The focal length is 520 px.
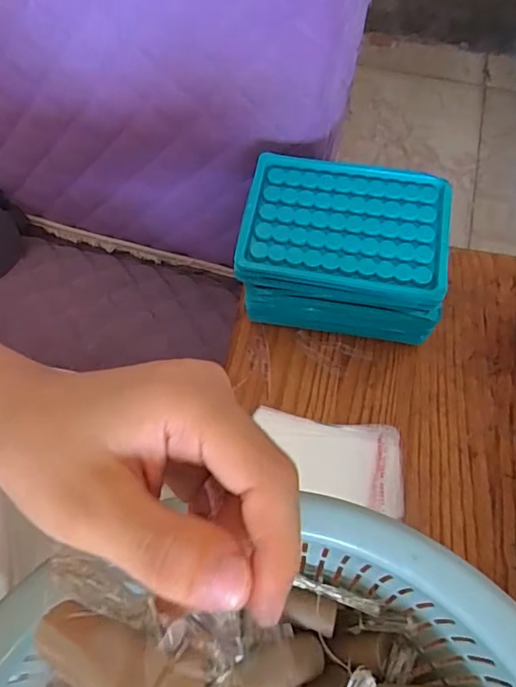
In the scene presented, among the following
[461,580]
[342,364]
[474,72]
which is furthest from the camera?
[474,72]

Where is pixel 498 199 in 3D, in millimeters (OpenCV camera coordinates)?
(482, -290, 1036)

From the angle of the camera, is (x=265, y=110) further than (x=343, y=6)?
Yes

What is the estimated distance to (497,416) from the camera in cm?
36.8

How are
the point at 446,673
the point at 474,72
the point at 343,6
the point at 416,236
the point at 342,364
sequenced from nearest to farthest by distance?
the point at 446,673 < the point at 343,6 < the point at 416,236 < the point at 342,364 < the point at 474,72

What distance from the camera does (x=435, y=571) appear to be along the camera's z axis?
0.212 metres

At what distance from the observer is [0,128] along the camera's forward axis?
1.408ft

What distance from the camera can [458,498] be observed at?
1.141 ft

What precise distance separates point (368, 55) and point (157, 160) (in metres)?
0.965

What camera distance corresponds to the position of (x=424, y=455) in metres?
0.360

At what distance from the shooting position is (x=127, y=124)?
0.395 meters

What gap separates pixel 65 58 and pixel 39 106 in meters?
0.055

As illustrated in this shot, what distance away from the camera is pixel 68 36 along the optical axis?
1.139 ft

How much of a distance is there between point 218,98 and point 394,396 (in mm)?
242

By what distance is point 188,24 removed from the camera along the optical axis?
311 mm

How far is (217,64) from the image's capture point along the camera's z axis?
0.330 metres

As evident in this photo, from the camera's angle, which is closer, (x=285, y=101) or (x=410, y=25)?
(x=285, y=101)

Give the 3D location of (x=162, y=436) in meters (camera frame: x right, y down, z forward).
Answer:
(-0.027, 0.026, 0.145)

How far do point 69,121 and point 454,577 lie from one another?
407mm

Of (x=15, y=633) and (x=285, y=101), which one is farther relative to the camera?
(x=285, y=101)

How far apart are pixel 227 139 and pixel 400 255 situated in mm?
158

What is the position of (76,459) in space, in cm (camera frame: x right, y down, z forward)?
(-5.1, 3.2, 14.7)

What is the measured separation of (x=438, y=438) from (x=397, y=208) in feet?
0.525
